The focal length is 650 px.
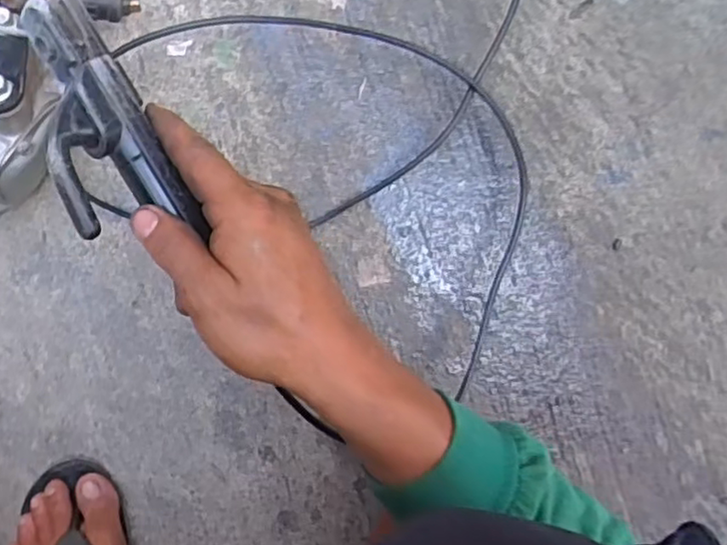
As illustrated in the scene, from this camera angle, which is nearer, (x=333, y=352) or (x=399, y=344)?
(x=333, y=352)

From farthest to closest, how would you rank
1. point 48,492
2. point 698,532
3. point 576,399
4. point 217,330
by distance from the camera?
point 576,399
point 48,492
point 217,330
point 698,532

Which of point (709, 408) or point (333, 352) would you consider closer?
point (333, 352)

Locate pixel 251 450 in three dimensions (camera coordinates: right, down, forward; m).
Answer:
(-0.095, 0.144, 0.526)

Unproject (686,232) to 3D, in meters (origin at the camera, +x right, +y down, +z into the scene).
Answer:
(0.234, -0.032, 0.556)

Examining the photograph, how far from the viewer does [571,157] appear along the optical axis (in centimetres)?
54.4

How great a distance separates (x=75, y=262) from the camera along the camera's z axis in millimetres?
500

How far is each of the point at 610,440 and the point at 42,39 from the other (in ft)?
1.62

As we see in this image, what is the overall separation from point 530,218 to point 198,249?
12.62 inches

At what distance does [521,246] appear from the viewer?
1.773 ft

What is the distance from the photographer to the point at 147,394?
0.51 m

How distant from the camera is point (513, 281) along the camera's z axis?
21.43 inches

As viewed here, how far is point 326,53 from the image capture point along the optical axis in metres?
0.52

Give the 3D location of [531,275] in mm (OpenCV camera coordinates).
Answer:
(122, 1, 543)

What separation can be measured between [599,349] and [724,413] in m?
0.10

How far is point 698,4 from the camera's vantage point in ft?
1.81

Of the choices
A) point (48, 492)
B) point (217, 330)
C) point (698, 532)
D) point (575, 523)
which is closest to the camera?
point (698, 532)

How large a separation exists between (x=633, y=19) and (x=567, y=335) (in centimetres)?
24.5

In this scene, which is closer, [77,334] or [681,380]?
[77,334]

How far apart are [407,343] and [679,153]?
250 mm

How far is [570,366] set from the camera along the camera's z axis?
1.807 ft

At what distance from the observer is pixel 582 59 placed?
1.771 feet

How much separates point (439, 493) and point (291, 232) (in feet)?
0.44
